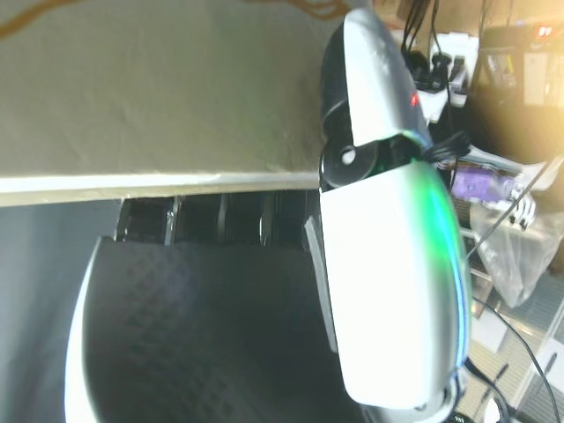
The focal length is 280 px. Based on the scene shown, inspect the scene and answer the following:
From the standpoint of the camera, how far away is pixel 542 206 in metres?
0.75

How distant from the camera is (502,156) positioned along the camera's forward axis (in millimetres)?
681

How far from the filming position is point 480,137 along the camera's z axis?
0.67 meters

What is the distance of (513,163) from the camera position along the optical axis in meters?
0.68

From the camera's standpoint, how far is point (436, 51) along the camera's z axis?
553 millimetres

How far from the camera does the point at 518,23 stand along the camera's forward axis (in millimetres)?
415

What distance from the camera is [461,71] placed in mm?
553

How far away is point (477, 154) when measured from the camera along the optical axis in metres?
0.70
